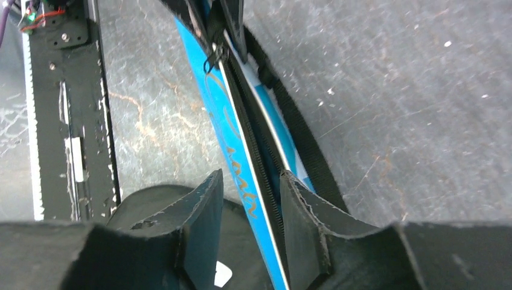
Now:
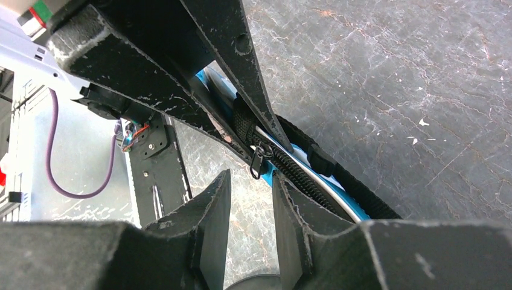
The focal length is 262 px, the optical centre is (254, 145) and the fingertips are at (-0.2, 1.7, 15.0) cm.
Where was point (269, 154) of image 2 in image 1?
[225, 57]
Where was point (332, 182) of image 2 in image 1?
[269, 95]
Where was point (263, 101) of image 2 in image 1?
[237, 12]
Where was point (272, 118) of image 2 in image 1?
[239, 29]
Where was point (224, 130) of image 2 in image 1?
[198, 25]
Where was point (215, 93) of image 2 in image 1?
out of view
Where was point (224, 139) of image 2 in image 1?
[196, 33]
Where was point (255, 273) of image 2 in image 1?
[163, 184]
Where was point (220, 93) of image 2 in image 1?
out of view
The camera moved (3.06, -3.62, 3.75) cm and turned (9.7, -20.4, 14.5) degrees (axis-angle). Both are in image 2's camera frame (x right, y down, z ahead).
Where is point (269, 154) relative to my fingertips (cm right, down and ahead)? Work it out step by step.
In image 1: (225, 57)
Lens distortion: small
With the camera's turn undone = (225, 57) rotated by (-9.7, 20.4, -14.5) degrees = (303, 101)
Shift in y = 101 − 154 = -53 px
Pixels from centre = 101 − 145 = -44 px
Depth = (focal length × move down − pixels from centre × move ahead) / shift = (262 × (-3.62) − (-44) × 3.75) / (-53) = (-948.44 − (-165)) / (-53) = -783.44 / (-53) = 14.8 cm
Right of the camera = (x − centre x) × depth / focal length = (269 − 254) × 14.8 / 262 = 0.8 cm
Down from the camera = (y − centre y) × depth / focal length = (154 − 145) × 14.8 / 262 = 0.5 cm
Offset = (right, down, depth) − fingertips = (0.8, 0.5, 14.8) − (-0.2, 1.7, 15.0) = (1.0, -1.2, -0.2) cm
Between the fingers? maybe
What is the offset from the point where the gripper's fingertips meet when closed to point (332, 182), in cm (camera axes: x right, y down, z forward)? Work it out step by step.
In image 1: (269, 95)
Lens distortion: small
With the camera's turn undone = (269, 95) rotated by (-9.7, 20.4, -14.5) degrees = (358, 123)
Shift in y = 123 − 182 = -59 px
Pixels from centre = 123 − 145 = -22 px
Depth = (focal length × move down − pixels from centre × move ahead) / shift = (262 × (-3.62) − (-22) × 3.75) / (-59) = (-948.44 − (-82.5)) / (-59) = -865.94 / (-59) = 14.7 cm
Right of the camera = (x − centre x) × depth / focal length = (332 − 254) × 14.7 / 262 = 4.4 cm
Down from the camera = (y − centre y) × depth / focal length = (182 − 145) × 14.7 / 262 = 2.1 cm
Offset = (right, down, depth) − fingertips = (4.4, 2.1, 14.7) − (-0.2, 1.7, 15.0) = (4.6, 0.4, -0.3) cm
Between the fingers? maybe
